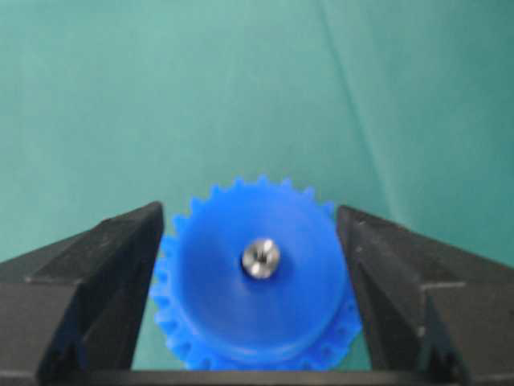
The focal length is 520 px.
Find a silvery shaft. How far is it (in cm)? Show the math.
Pixel: (261, 260)
Edge pixels: (260, 239), (260, 279)
Span in pixels = 279 - 239 = 40 px
Physical span ≈ 1.4 cm
Depth = focal length × physical span / span in pixels = 520 × 1.4 / 40 = 18.2 cm
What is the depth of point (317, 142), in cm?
24.4
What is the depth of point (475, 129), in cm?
24.7
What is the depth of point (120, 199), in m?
0.233
